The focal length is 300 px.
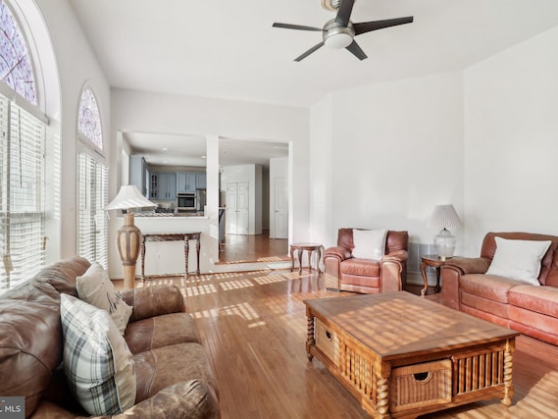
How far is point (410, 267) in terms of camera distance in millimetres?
4730

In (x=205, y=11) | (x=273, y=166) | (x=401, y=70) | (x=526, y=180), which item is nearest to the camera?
(x=205, y=11)

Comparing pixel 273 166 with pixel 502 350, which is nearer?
pixel 502 350

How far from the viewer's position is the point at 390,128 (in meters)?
4.82

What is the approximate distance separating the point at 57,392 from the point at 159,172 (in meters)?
9.85

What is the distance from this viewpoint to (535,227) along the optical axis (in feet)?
11.7

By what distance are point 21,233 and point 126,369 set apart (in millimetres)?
1632

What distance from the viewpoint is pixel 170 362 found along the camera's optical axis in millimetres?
1441

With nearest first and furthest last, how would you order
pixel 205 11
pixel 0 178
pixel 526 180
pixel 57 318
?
pixel 57 318 → pixel 0 178 → pixel 205 11 → pixel 526 180

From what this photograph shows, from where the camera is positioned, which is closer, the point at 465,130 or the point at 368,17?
the point at 368,17

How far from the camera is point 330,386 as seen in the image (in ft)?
6.61

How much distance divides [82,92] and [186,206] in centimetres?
659

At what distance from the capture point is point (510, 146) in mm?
3861

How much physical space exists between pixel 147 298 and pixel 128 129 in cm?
371

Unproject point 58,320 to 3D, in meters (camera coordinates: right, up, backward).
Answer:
(-0.87, -0.44, -1.14)

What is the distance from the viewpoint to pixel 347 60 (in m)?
4.00

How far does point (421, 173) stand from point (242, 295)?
3.27 meters

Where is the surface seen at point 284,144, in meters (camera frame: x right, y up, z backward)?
(0.13, 1.58, -7.26)

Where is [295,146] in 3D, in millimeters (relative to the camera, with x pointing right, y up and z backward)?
(319, 1225, -5809)

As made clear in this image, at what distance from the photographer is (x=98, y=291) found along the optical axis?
1.62 metres

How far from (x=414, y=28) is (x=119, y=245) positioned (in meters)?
3.93

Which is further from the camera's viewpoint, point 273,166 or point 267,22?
point 273,166

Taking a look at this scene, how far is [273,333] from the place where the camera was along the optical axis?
2827 millimetres
